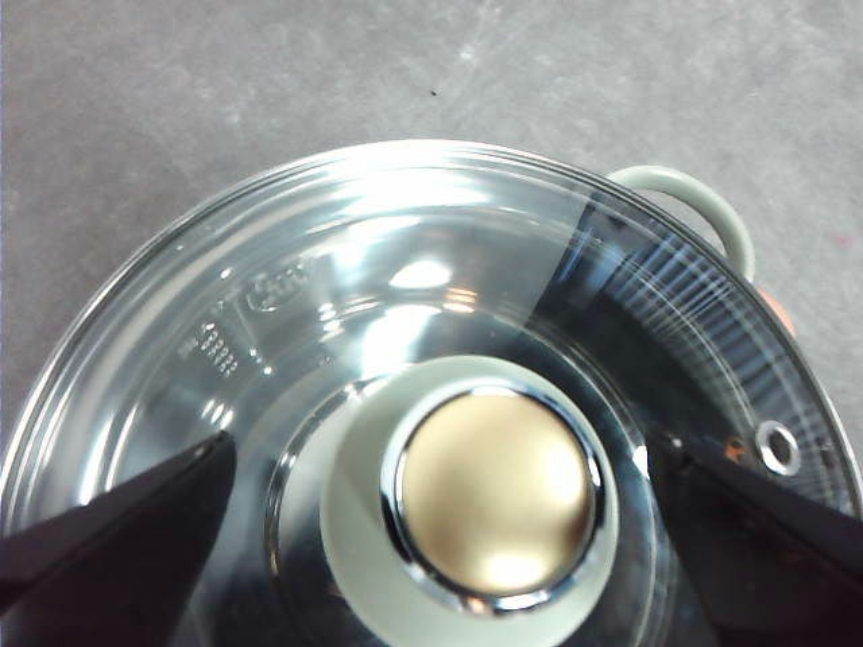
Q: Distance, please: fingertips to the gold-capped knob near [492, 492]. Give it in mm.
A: ~15mm
